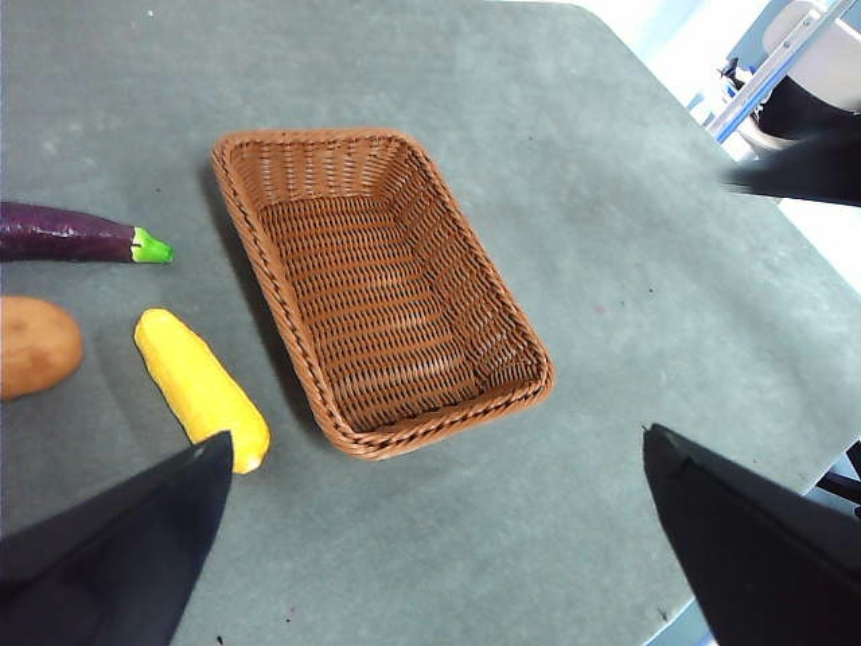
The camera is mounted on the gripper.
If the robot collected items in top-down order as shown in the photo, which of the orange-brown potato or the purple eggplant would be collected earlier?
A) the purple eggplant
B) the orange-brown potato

A) the purple eggplant

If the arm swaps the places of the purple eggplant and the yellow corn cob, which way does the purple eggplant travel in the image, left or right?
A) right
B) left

A) right

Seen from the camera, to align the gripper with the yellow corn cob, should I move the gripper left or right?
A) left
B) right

A) left

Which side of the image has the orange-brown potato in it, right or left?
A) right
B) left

B) left

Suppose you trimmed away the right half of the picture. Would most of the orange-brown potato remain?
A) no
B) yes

B) yes

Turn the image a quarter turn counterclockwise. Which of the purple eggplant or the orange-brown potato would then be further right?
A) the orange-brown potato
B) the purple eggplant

A) the orange-brown potato

